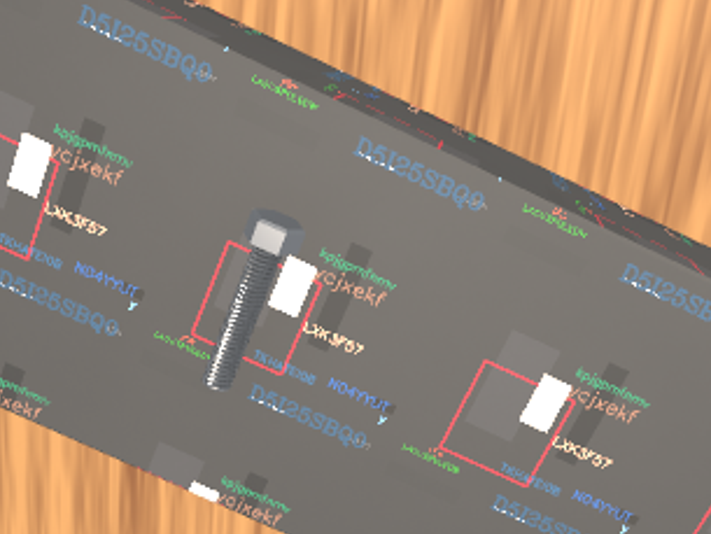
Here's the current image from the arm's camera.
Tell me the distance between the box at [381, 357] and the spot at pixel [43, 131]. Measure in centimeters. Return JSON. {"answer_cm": 7.7}
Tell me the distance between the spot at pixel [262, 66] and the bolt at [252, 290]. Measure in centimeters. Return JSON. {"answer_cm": 4.1}
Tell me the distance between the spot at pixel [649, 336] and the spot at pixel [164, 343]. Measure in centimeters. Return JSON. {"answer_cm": 9.5}
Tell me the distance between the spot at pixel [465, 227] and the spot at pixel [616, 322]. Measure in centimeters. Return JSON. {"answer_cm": 3.4}
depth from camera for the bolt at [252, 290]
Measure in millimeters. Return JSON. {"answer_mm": 156}
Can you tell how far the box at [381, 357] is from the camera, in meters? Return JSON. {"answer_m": 0.164}
